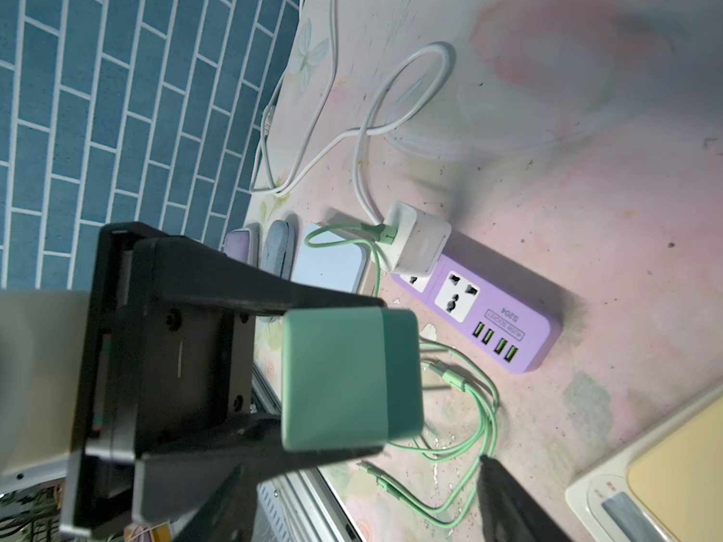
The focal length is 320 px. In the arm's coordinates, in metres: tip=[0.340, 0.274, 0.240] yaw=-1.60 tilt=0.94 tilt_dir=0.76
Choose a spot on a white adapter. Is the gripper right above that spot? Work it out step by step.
White adapter: pixel (414, 237)
Where the gripper would land: (560, 390)
Gap right in the picture ≈ -0.080 m
Gap up in the picture ≈ 0.115 m
Picture right, in the arm's axes = (cos(yaw), sin(yaw)) = (cos(-1.60), sin(-1.60)) = (-0.029, -1.000)
Picture up, in the arm's axes = (-sin(yaw), cos(yaw)) = (1.000, -0.029)
Move = gap right · picture right + gap up · picture up = -0.080 · (-0.029, -1.000) + 0.115 · (1.000, -0.029) = (0.117, 0.077) m
New position = tip + move = (0.340, 0.274) + (0.117, 0.077) = (0.457, 0.351) m
Distance to move = √(0.117² + 0.077²) = 0.140 m
Lined up (within 0.02 m)? 0.140 ≥ 0.02, so no
